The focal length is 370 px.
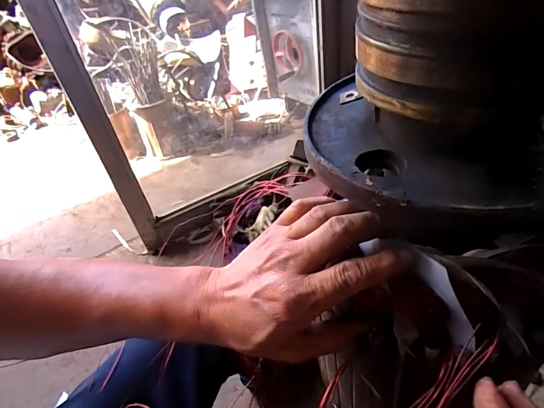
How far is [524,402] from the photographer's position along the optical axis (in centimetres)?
19.4

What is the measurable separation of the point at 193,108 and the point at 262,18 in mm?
478

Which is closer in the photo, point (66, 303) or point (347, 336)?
point (347, 336)

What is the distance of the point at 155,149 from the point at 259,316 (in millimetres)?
1482

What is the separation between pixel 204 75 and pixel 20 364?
1458 millimetres

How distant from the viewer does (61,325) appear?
311 millimetres

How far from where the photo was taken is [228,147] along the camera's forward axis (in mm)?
1593

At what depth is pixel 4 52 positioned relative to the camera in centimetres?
228.0

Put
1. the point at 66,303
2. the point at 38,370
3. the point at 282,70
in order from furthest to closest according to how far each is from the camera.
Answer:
1. the point at 282,70
2. the point at 38,370
3. the point at 66,303

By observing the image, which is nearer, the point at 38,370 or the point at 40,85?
the point at 38,370

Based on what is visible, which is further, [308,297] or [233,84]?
[233,84]

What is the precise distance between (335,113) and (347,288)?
0.461 feet

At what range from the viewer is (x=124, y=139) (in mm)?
1584

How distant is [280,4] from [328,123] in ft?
4.334

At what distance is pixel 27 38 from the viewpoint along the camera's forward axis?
2198mm

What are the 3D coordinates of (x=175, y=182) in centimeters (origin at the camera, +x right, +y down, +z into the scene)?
(-38.7, -8.5, 153.7)

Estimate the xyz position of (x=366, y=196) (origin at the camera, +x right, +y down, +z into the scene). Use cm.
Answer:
(5.6, -0.4, 21.5)

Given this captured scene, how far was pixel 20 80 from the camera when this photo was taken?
90.59 inches

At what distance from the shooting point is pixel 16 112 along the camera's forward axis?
2178 mm

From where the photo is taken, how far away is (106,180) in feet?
7.343

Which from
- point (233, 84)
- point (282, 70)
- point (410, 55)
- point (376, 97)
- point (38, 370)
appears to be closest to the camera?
point (410, 55)

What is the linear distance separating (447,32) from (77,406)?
519mm

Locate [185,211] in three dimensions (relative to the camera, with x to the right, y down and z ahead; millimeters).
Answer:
(-273, 25, 1210)
